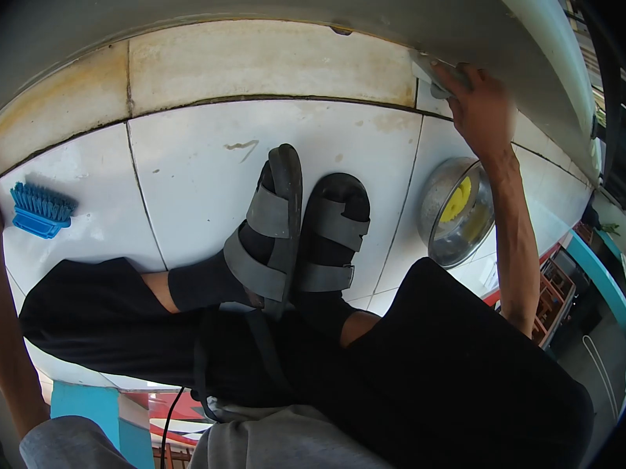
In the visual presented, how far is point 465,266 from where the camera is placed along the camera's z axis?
65.0 centimetres

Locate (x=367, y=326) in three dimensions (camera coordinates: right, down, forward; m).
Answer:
(0.064, 0.105, 0.259)

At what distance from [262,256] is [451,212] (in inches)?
13.78

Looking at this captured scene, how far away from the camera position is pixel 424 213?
14.36 inches

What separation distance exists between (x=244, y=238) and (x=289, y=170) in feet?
0.33

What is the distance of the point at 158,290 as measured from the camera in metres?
0.28

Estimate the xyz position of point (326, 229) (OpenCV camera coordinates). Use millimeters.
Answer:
(17, -6, 317)

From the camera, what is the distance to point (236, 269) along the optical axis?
27.7cm

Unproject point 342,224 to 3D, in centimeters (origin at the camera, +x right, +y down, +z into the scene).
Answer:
(3.8, -1.3, 31.7)

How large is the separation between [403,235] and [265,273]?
0.29 metres

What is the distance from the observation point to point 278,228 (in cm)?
23.4

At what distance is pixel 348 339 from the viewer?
273 mm

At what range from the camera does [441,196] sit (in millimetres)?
324

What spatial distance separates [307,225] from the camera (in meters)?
0.33

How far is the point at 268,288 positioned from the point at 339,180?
0.551 feet

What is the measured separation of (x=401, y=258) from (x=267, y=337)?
32.6cm

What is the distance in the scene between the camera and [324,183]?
31.4 cm
